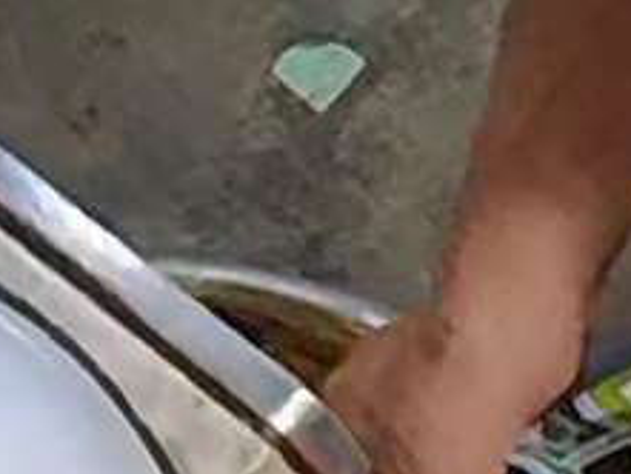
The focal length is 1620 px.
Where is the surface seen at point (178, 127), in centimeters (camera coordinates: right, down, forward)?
(-13.0, -10.4, 155.8)

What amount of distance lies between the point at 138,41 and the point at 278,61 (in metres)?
0.140

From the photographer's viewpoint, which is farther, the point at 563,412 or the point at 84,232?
the point at 563,412

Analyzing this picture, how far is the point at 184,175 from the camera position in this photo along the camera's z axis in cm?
154.1

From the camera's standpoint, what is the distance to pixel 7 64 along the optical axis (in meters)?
1.600

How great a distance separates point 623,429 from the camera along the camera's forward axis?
1.936ft

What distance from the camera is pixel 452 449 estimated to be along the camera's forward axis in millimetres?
577

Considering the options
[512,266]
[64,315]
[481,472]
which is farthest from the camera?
[481,472]

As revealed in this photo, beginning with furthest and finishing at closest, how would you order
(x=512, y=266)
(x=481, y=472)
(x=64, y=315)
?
(x=481, y=472) → (x=512, y=266) → (x=64, y=315)

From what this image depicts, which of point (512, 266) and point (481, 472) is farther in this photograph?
point (481, 472)

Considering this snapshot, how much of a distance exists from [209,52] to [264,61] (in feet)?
0.179

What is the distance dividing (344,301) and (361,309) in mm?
10

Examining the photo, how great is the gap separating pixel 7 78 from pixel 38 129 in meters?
0.066

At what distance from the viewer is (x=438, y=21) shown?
156.0 cm

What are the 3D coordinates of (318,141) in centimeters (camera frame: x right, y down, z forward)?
(0.3, -9.1, 154.4)

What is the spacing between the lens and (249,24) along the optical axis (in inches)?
62.18

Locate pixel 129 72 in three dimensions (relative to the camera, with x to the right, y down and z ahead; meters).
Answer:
(-0.177, -0.157, 1.580)

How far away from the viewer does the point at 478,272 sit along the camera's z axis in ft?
1.749

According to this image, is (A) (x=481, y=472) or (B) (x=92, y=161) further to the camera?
(B) (x=92, y=161)

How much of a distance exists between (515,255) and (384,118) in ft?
3.336

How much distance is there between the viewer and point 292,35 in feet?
5.123

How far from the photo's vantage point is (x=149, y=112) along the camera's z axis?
156.6 cm
